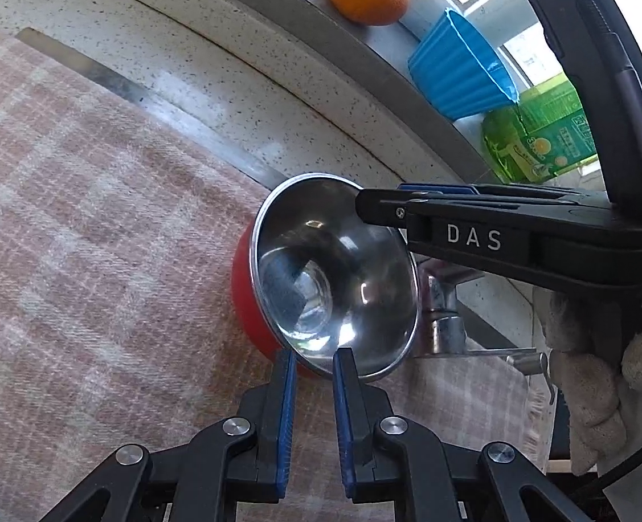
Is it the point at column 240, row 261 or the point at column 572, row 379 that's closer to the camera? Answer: point at column 572, row 379
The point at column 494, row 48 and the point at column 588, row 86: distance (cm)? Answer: 31.3
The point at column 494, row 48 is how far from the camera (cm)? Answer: 29.6
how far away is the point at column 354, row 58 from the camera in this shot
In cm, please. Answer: 27.9
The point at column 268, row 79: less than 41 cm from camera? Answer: yes
